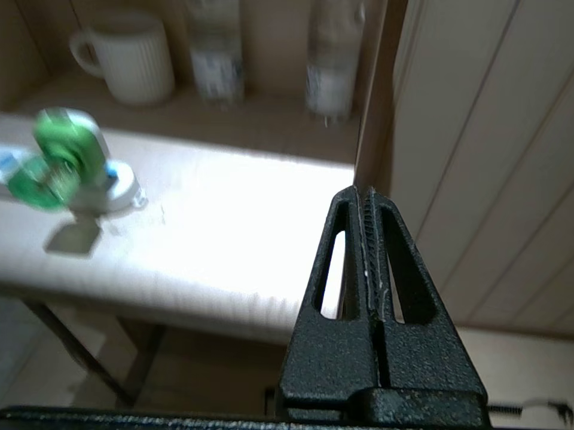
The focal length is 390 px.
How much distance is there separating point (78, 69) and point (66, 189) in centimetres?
34.5

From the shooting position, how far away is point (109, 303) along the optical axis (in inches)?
15.81

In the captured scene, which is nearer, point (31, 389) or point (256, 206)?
point (256, 206)

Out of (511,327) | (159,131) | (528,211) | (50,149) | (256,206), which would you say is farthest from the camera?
(511,327)

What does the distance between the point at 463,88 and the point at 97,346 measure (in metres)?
1.114

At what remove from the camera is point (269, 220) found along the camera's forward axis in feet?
1.381

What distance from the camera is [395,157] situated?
2.168 ft

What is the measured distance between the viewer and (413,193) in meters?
0.717

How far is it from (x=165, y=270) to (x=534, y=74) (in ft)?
1.757

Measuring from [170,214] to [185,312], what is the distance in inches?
4.14

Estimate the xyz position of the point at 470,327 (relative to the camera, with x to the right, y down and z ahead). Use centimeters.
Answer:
(51.4, 31.7, 102.7)

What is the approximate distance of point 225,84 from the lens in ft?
1.792

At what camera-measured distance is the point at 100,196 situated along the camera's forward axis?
1.374 feet

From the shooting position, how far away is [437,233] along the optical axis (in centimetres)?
80.2

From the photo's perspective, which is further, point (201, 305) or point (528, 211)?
point (528, 211)

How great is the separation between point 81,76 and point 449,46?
0.532 m

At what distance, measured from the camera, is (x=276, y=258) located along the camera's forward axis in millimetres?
390

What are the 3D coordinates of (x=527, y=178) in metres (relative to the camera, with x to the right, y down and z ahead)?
(0.427, -0.065, 0.641)

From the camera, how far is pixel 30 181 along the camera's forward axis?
345 millimetres

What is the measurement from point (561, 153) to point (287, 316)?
540mm

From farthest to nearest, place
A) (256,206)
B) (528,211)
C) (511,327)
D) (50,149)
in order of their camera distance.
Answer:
1. (511,327)
2. (528,211)
3. (256,206)
4. (50,149)

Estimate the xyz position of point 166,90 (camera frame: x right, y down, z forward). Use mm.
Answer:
(-170, -178, 569)
